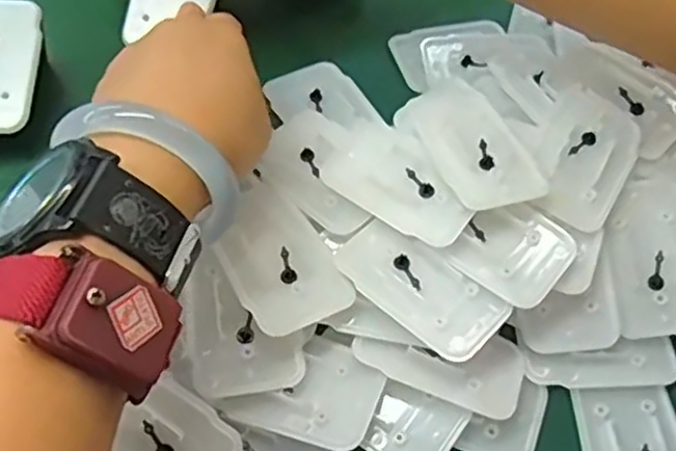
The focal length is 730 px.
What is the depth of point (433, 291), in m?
0.29
